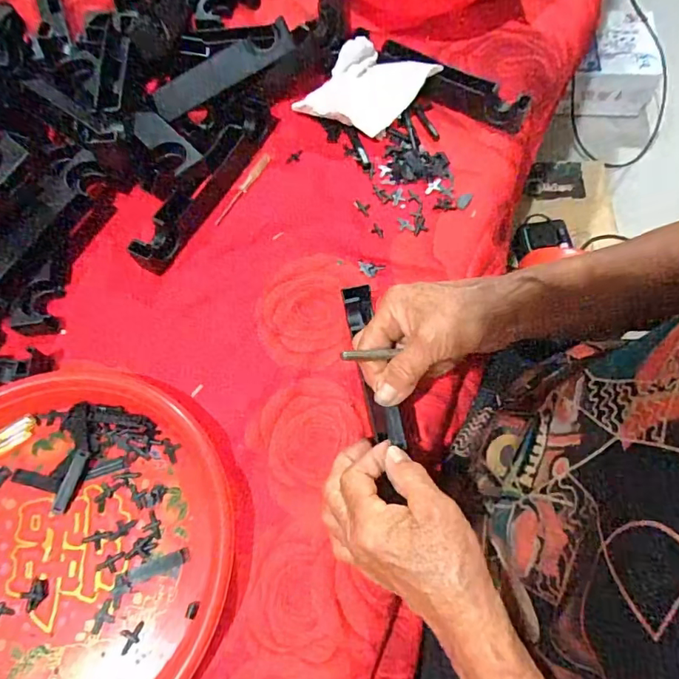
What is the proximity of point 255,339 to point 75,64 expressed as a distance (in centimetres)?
34.0

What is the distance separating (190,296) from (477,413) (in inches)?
10.91

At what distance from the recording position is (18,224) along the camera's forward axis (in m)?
0.42

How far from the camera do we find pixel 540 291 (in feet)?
1.00

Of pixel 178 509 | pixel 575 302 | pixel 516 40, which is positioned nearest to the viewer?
pixel 575 302

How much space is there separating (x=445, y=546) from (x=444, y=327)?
0.409 ft

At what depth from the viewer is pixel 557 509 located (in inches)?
11.11

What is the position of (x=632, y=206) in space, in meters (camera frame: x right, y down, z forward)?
(0.679, -0.307, 1.136)

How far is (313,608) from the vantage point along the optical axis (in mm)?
330

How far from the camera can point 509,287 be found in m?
0.31

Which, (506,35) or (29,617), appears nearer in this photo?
(29,617)

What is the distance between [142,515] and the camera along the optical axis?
35.4 cm

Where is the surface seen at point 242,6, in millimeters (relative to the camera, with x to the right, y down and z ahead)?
(-113, -389, 573)

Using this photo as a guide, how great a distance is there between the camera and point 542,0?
22.05 inches

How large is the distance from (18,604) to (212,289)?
0.27 meters

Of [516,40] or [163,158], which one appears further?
[516,40]

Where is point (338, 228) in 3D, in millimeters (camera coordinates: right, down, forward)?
(-1, -102, 452)

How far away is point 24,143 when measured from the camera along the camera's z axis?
431mm

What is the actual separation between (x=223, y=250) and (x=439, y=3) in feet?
1.10

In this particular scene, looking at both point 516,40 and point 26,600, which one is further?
point 516,40

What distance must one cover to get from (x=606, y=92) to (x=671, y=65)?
5.45 inches

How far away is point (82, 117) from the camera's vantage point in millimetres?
455

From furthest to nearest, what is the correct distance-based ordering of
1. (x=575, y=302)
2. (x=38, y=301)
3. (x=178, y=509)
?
(x=38, y=301) > (x=178, y=509) > (x=575, y=302)
